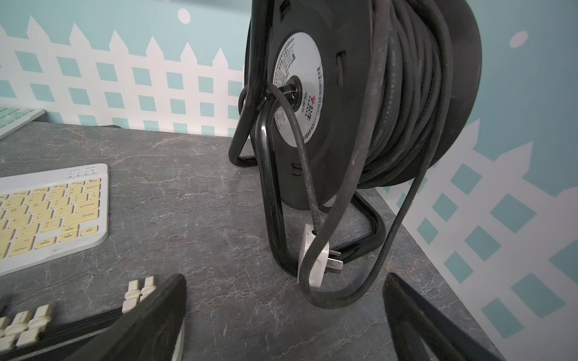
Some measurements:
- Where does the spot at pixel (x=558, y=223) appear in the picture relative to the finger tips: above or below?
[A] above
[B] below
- A
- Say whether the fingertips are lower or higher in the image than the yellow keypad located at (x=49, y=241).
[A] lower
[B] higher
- A
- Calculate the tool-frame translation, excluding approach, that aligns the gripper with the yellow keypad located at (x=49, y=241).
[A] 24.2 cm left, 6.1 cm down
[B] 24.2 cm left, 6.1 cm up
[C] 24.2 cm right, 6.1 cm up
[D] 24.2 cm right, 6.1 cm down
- A
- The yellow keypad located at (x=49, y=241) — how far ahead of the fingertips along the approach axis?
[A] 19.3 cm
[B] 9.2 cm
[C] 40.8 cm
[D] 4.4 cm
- B
